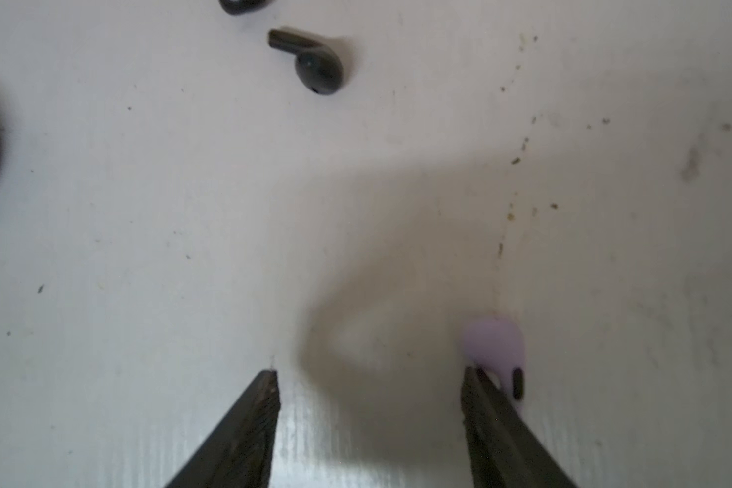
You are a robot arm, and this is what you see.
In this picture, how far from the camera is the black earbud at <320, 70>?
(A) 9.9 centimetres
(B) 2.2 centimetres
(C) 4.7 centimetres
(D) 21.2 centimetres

A

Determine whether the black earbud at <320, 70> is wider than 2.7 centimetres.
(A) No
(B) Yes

A

